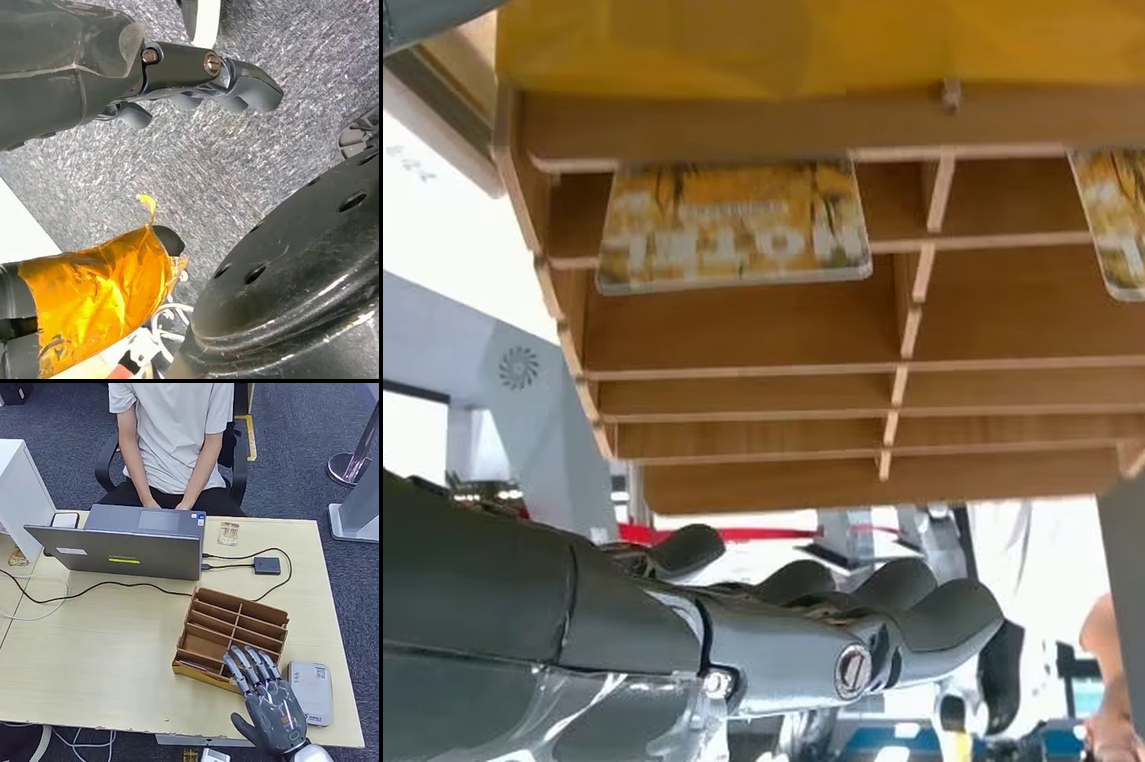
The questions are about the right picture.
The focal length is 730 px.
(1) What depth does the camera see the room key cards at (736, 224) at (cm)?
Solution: Around 15.4cm.
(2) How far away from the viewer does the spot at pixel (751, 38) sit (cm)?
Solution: Approximately 16.9cm.
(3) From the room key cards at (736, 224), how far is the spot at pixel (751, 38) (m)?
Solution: Roughly 0.048m.
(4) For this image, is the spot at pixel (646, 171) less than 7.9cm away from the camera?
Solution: No.
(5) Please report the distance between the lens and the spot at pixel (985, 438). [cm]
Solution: 26.9cm or so.
